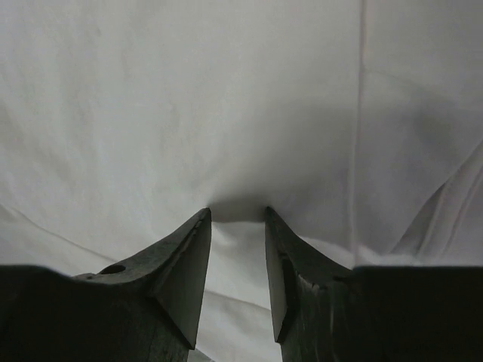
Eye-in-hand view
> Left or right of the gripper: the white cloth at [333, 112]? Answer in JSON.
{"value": "right"}
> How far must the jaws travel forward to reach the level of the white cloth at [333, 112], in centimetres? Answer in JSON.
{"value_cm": 1.6}
